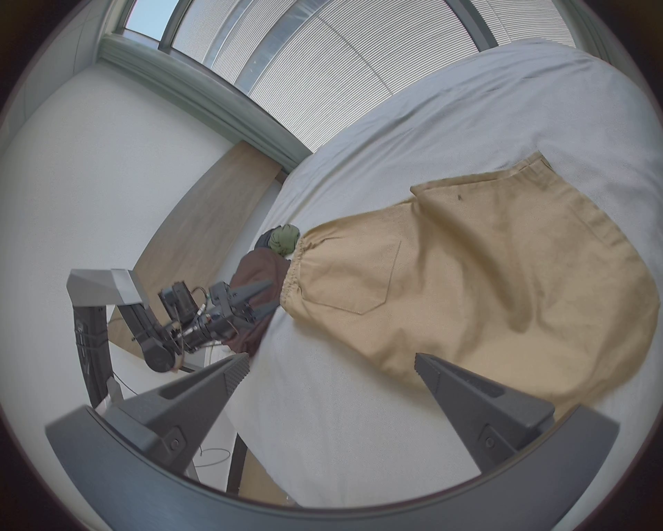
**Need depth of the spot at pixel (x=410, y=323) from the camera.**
approx. 15.1 cm

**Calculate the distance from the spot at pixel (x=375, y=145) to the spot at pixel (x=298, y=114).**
approx. 95.5 cm

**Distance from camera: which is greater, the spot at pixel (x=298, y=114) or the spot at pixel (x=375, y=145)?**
the spot at pixel (x=298, y=114)

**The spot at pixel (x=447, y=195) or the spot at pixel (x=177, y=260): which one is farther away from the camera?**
the spot at pixel (x=177, y=260)

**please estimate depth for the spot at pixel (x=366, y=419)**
approx. 15.2 cm

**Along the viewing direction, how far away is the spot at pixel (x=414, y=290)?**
approx. 17.3 cm

